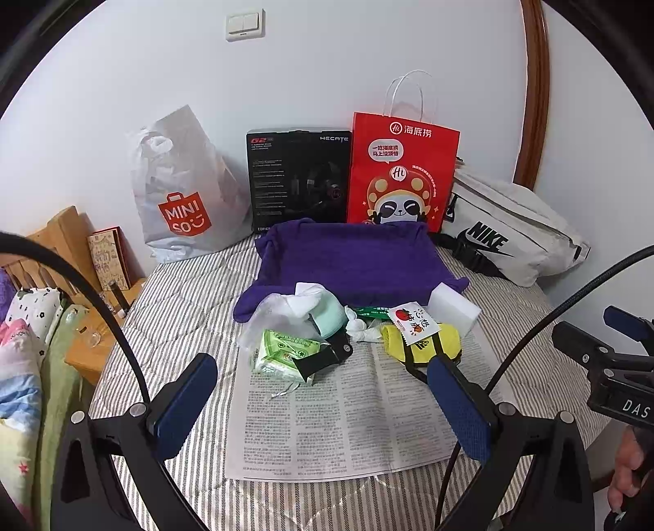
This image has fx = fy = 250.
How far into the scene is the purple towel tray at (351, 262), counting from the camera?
48.4 cm.
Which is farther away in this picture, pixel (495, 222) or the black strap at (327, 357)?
Pixel (495, 222).
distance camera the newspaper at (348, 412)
26.4 cm.
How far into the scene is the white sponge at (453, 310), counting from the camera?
33.5 cm.
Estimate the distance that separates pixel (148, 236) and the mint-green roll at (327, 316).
42.4 cm.
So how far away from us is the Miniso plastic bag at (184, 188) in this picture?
36.0 cm.
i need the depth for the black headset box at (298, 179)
48.5 cm.
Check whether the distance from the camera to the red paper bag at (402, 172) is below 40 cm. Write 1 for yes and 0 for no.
0
